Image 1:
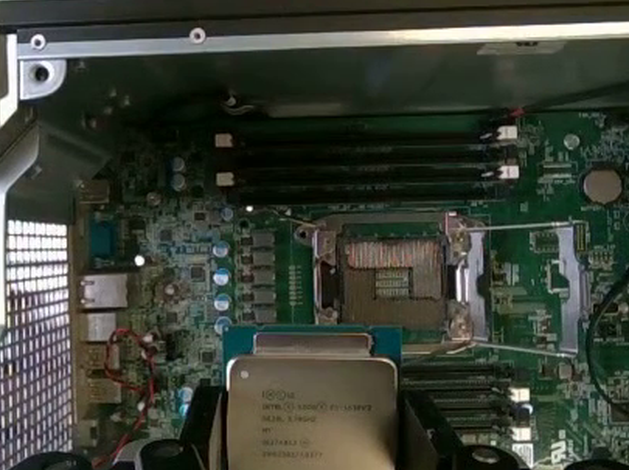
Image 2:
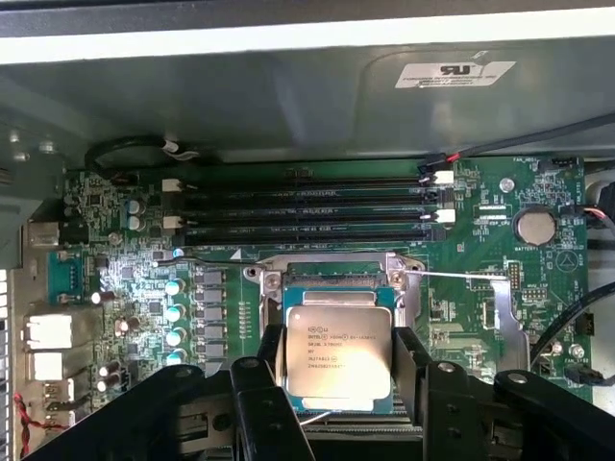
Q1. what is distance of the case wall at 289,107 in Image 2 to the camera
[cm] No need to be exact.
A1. Around 14cm

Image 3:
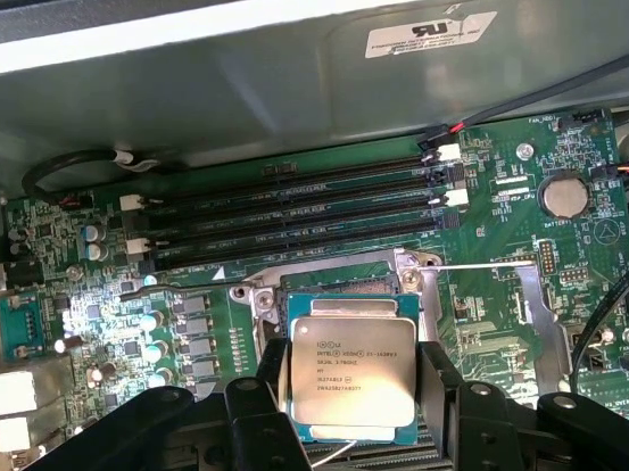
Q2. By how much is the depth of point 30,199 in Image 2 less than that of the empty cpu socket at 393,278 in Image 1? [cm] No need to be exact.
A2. 16cm

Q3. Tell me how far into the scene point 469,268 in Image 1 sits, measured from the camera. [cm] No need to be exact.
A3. Around 33cm

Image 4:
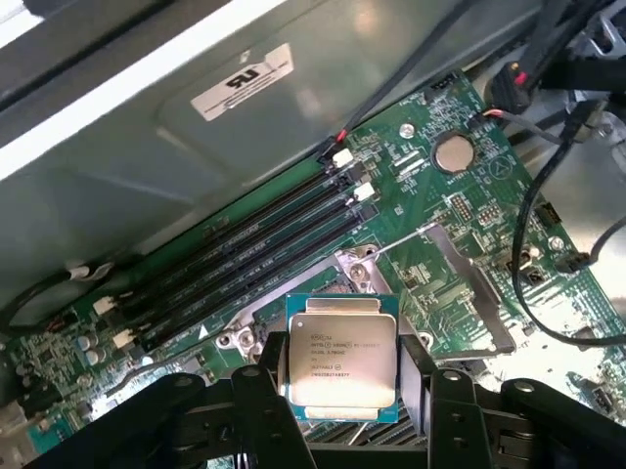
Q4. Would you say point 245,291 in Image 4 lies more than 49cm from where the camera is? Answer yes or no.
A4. No

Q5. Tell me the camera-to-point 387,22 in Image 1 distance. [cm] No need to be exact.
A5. Around 19cm

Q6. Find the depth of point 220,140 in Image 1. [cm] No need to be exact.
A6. Around 32cm

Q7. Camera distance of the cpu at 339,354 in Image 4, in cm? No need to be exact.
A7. Around 14cm

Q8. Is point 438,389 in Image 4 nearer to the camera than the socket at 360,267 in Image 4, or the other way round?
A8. Point 438,389 in Image 4

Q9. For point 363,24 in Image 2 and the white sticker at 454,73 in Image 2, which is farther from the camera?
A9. The white sticker at 454,73 in Image 2

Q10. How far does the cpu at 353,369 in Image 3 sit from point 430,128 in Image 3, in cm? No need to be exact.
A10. Around 12cm

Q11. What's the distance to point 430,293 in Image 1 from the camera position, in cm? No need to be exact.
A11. Around 33cm

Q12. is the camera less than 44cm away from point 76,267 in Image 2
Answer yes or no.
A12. Yes

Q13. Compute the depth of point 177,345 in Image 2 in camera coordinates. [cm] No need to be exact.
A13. Around 22cm

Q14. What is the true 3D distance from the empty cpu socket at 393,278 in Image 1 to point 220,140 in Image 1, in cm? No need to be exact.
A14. Around 12cm

